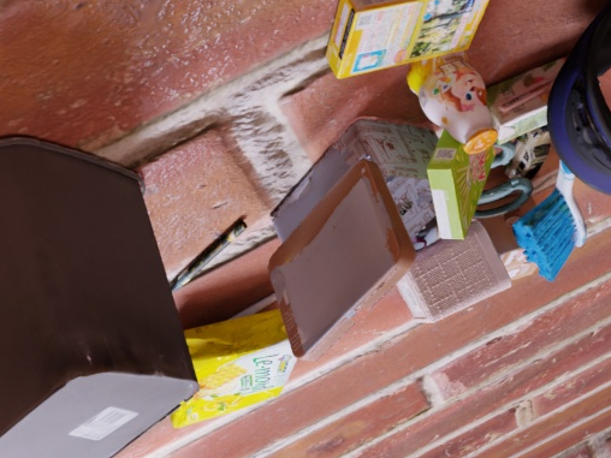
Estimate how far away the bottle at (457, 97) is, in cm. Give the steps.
Endpoints: (430, 58), (483, 153)
Actual size: about 10.2 cm
Size in the image = sqrt((483 - 430)^2 + (153 - 58)^2) = 109 px
Focal length: about 1100 px
Distance = focal length * actual size / size in the image = 1100 * 10.2 / 109 = 102.9 cm
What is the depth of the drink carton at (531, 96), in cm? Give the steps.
Endpoints: (488, 94), (565, 62)
Actual size: about 8.9 cm
Size in the image = sqrt((565 - 488)^2 + (94 - 62)^2) = 83 px
Distance = focal length * actual size / size in the image = 1100 * 8.9 / 83 = 118.0 cm
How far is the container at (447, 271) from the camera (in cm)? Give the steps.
Endpoints: (402, 298), (496, 250)
Actual size: about 12.7 cm
Size in the image = sqrt((496 - 402)^2 + (298 - 250)^2) = 106 px
Distance = focal length * actual size / size in the image = 1100 * 12.7 / 106 = 131.8 cm
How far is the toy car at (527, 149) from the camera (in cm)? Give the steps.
Endpoints: (543, 126), (526, 178)
Actual size: about 6.3 cm
Size in the image = sqrt((543 - 526)^2 + (178 - 126)^2) = 55 px
Distance = focal length * actual size / size in the image = 1100 * 6.3 / 55 = 126.0 cm
